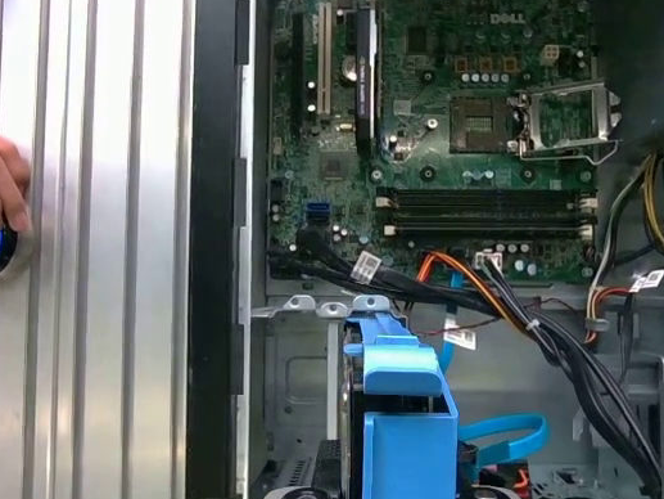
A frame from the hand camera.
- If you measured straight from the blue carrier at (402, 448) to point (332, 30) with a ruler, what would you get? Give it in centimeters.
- The distance is about 35.0 cm.
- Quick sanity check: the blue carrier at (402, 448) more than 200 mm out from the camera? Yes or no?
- No
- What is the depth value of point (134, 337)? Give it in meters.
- 0.409 m from the camera.
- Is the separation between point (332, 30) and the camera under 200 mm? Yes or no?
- No
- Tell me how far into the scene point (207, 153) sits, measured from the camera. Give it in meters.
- Point (207, 153) sits about 0.233 m away.
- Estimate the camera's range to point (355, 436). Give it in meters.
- Maybe 0.111 m.
